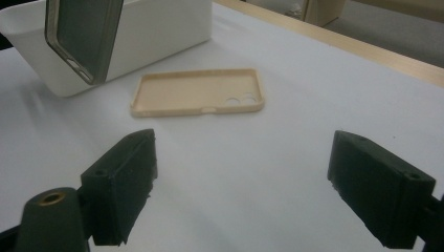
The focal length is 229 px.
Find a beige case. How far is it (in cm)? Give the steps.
Position in the image: (199, 91)
Endpoints: (134, 96), (262, 89)
Apparent size = sqrt((262 - 134)**2 + (96 - 89)**2) = 128 px
Physical size ~ 16.9 cm
Distance from the camera = focal length * physical size / apparent size = 229 * 16.9 / 128 = 30.2 cm
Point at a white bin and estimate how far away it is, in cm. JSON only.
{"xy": [157, 32], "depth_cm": 33.1}
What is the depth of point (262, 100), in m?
0.278
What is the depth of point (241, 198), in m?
0.203
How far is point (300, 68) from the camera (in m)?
0.332
